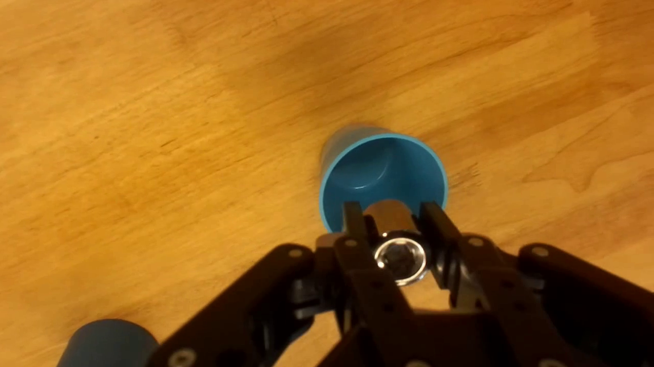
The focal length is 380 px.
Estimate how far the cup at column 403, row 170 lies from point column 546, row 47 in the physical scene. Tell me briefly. Close to 14.4cm.
